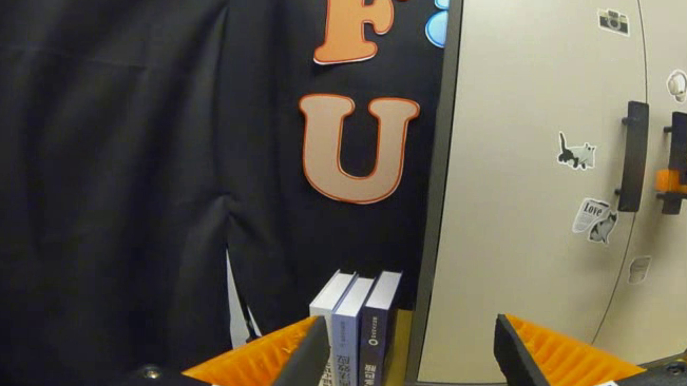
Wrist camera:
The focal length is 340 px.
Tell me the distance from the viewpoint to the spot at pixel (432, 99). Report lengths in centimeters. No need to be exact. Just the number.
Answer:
82
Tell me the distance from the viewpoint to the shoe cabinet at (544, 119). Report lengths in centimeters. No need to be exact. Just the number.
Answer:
33
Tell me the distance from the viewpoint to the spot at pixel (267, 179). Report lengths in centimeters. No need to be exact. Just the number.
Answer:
100
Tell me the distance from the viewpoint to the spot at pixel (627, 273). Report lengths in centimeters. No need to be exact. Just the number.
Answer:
33
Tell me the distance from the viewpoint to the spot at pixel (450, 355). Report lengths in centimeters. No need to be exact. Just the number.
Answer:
42
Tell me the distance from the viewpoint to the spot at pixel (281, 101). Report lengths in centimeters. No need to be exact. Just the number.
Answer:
95
